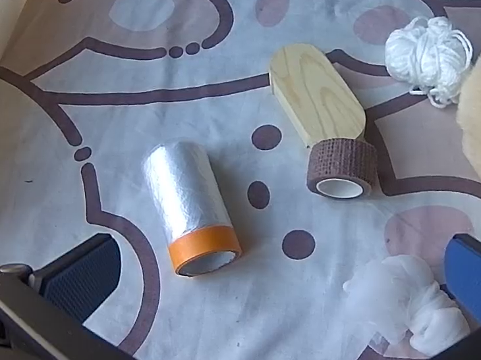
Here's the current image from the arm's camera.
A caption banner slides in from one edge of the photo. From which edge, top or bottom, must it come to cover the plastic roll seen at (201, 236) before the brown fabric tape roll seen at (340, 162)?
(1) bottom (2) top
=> (1)
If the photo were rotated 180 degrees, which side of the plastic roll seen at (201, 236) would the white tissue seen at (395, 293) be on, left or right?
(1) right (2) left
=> (2)
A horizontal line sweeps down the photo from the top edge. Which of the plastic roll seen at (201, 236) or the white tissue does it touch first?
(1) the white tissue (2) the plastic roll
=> (2)
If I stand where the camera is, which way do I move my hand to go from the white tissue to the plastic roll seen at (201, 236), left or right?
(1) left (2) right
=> (1)
